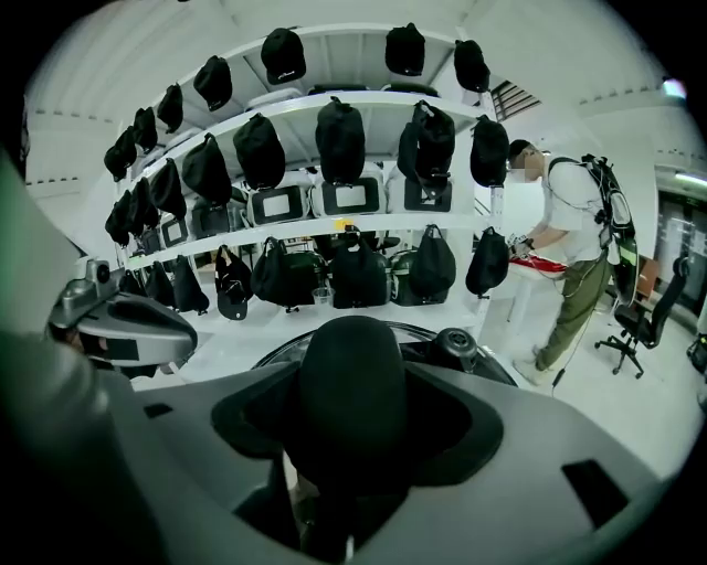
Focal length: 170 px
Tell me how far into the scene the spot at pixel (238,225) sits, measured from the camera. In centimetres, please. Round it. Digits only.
67
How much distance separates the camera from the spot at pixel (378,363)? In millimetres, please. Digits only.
92
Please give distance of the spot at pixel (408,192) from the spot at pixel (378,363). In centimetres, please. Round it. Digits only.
73
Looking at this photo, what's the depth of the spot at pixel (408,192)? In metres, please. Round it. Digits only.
0.65
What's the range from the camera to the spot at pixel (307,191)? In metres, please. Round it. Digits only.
0.66
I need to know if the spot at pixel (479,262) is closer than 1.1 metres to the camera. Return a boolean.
true
